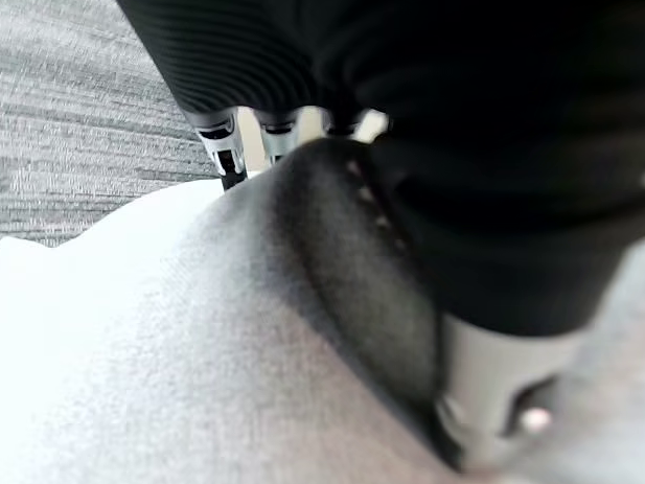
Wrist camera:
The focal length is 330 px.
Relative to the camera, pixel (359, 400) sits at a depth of 9.6 centimetres.
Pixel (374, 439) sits 9.1 centimetres from the camera.
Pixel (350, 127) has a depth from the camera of 10.4 centimetres.
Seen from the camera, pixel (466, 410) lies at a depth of 8.3 centimetres.
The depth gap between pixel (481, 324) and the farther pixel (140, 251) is 5.4 centimetres.
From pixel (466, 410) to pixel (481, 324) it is 3.1 centimetres.
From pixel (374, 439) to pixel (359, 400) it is 1.1 centimetres.
